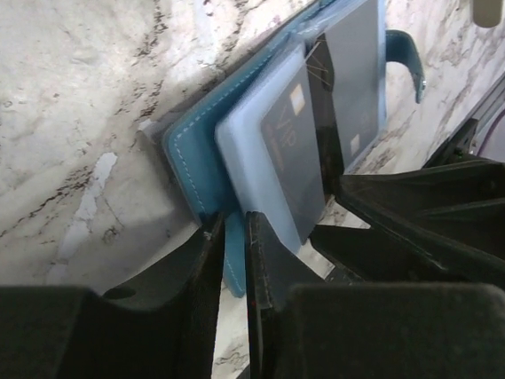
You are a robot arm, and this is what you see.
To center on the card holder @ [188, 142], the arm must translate left.
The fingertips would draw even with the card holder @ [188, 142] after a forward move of 1.0 centimeters.
